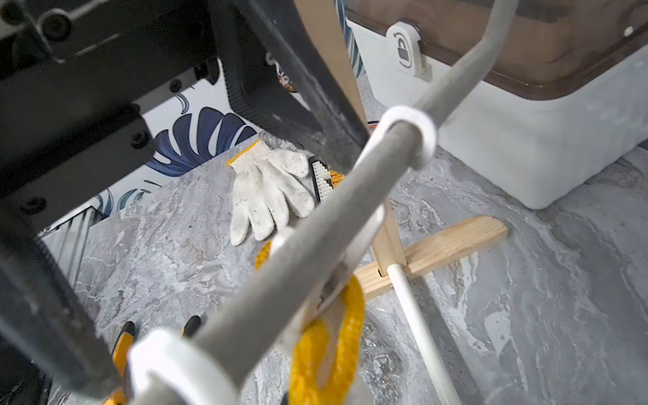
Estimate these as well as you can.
which is deeper point <570, 313> or point <295, 136>
Point <570, 313>.
I need to know if point <383, 303> is closer than 50 cm to the camera. (yes/no)
Yes.
Measure point <64, 16> to point <209, 270>, straight line.
40.3 cm.
Is point <64, 16> further back in the scene than point <209, 270>? (yes/no)
No.
Checking: how far is point <203, 115> from my camera right now?
66.5 cm.
How far is point <523, 255> from me, looking through this camera?
34.5 cm.
What's the length of the vector from point <523, 255> to point <570, 313>?
6.0 cm.
